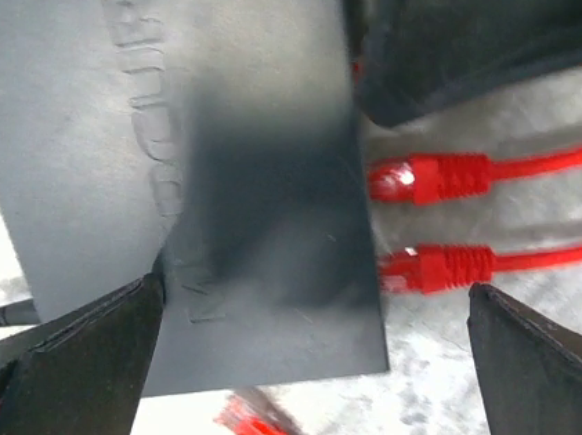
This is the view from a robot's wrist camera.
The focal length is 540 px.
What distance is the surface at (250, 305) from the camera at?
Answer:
about 14.9 centimetres
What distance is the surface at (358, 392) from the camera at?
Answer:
about 19.3 centimetres
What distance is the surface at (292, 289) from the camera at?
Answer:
about 14.6 centimetres
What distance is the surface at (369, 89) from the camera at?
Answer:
about 12.0 centimetres
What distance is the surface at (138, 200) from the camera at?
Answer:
about 14.4 centimetres
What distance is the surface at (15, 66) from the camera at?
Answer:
about 13.6 centimetres
